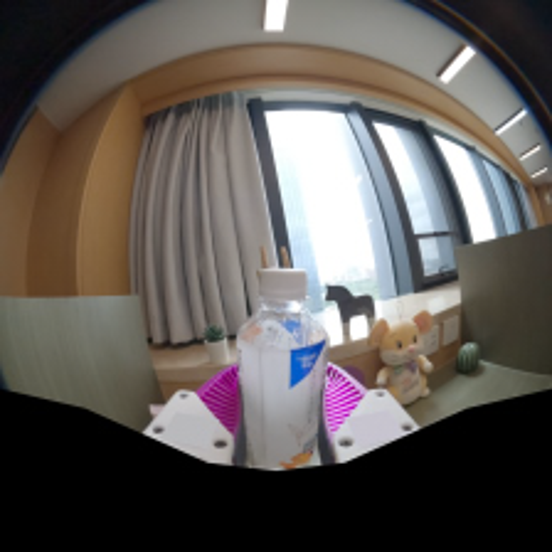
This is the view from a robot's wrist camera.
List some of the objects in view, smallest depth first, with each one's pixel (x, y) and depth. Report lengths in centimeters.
plush mouse toy: [402, 373], 42.2 cm
small potted plant: [215, 343], 49.4 cm
black horse figurine: [348, 304], 58.1 cm
gray curtain: [200, 223], 79.3 cm

